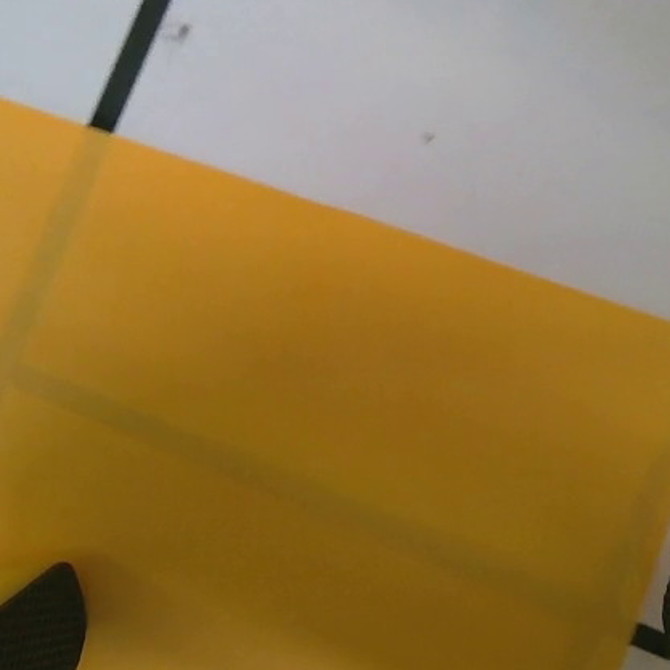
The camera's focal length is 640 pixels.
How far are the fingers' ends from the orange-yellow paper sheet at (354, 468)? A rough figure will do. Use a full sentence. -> The straight-line distance between the gripper tips and the orange-yellow paper sheet at (354, 468) is 2 centimeters.
